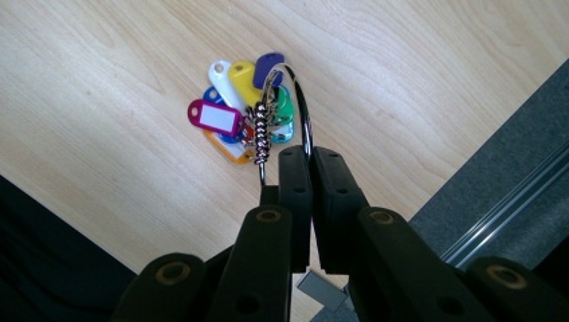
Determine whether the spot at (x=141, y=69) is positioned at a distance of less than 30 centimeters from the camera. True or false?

True

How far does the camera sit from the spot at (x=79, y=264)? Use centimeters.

The spot at (x=79, y=264) sits about 30.0 centimeters away.

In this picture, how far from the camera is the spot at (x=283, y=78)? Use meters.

Approximately 0.224 meters.

